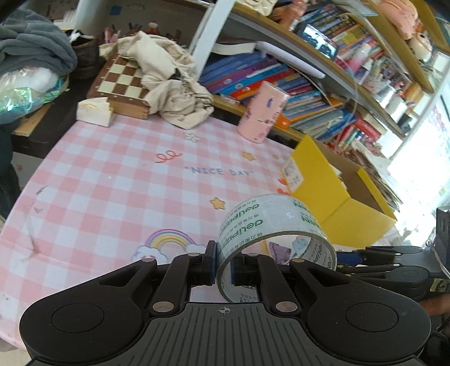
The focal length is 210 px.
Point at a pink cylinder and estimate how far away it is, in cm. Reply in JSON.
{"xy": [264, 108], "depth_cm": 50.9}
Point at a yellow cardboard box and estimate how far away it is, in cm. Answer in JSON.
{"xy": [355, 215], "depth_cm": 33.9}
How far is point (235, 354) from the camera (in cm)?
4.1
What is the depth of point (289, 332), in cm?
4.7
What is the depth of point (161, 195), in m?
0.303
